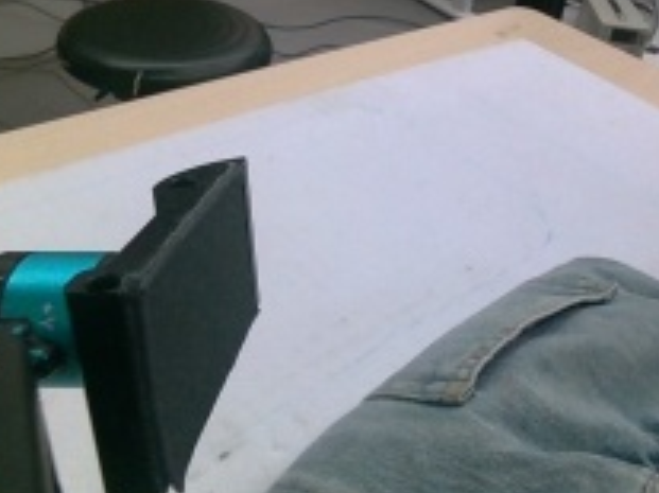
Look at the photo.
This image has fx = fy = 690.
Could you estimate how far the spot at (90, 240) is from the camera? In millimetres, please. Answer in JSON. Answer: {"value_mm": 359}
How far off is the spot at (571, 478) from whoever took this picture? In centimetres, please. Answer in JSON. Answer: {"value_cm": 19.5}
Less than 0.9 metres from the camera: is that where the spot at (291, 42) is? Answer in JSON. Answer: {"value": false}
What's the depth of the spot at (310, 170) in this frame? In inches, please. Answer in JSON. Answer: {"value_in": 16.4}
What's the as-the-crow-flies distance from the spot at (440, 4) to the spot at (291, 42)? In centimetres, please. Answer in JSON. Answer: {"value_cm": 60.8}
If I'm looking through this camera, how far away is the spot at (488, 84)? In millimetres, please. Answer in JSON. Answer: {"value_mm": 521}
